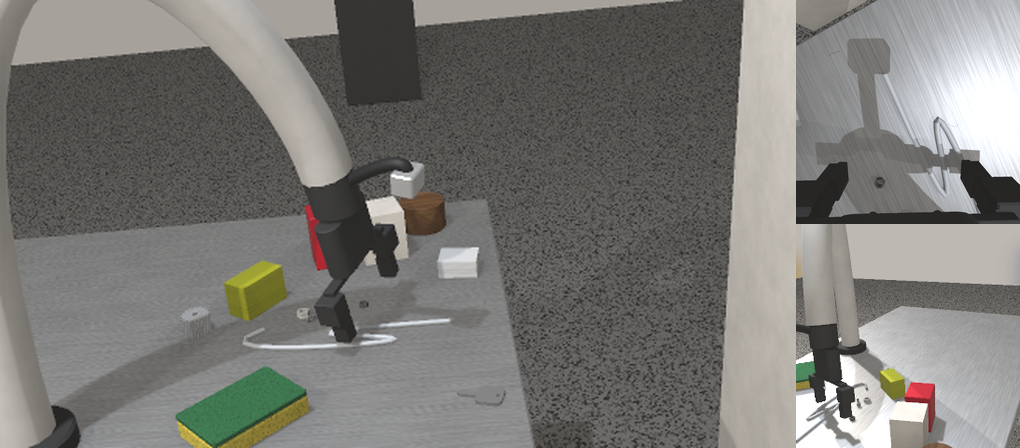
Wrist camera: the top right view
Taking depth into account, the nut near <877, 184> and point <807, 164> are 81 mm apart.
Measured point to point, point <868, 49> and point <901, 51> are 32 mm apart.
Between the nut near <877, 184> and point <920, 13>, the nearer to the camera turns out to be point <920, 13>.
The camera depth at point <949, 64> is 162 mm.
Going straight from point <920, 13> to point <949, 64> covers 52 mm.
Along the camera's viewing axis, point <807, 164> is 196 mm out.
